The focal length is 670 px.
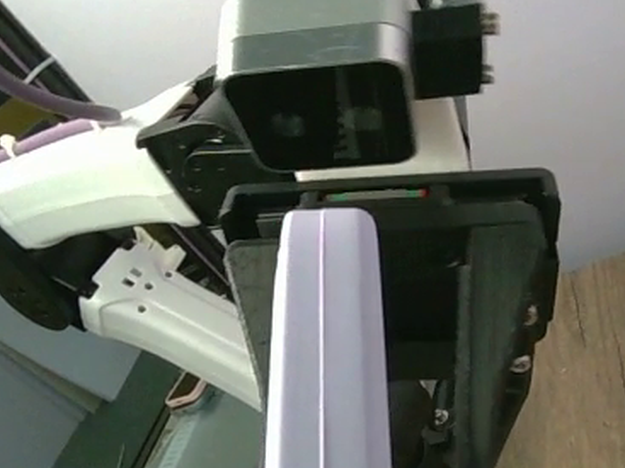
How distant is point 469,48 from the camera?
0.481 feet

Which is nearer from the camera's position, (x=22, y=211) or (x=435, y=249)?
(x=435, y=249)

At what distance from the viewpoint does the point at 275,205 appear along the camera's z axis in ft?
0.693

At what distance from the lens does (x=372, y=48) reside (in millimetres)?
142

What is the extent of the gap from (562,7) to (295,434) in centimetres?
60.4

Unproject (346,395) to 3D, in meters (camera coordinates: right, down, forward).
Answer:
(0.003, 0.016, 0.066)

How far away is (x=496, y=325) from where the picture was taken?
0.161 m

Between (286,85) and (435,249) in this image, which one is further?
(435,249)

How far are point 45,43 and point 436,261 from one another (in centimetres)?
66.8

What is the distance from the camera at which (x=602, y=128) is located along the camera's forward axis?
635 millimetres

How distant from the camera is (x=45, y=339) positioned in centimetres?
346.7

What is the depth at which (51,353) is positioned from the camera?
3468mm

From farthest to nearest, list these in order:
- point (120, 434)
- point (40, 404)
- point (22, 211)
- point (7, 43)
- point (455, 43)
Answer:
point (40, 404) > point (120, 434) > point (7, 43) > point (22, 211) > point (455, 43)

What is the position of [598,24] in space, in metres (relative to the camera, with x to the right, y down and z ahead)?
(0.249, -0.181, 0.584)

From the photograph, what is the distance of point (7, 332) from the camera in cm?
337.6

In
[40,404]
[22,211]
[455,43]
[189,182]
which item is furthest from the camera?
[40,404]

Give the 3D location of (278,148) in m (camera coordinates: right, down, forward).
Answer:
(-0.008, -0.021, 0.172)

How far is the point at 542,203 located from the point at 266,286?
0.083 m

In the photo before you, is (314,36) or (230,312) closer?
(314,36)

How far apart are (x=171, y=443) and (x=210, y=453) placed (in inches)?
4.61

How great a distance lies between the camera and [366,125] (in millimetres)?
162

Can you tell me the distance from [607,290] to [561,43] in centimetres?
22.7

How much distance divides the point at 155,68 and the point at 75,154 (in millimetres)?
366
